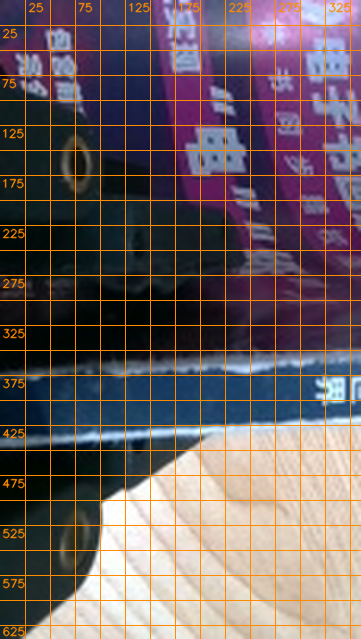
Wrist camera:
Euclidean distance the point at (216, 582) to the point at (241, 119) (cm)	13.7
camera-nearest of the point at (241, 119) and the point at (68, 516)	point at (68, 516)
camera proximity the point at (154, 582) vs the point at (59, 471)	point at (59, 471)
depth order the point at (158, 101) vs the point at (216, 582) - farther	point at (216, 582)
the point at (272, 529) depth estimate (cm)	21.1
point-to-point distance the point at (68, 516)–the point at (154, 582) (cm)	15.2
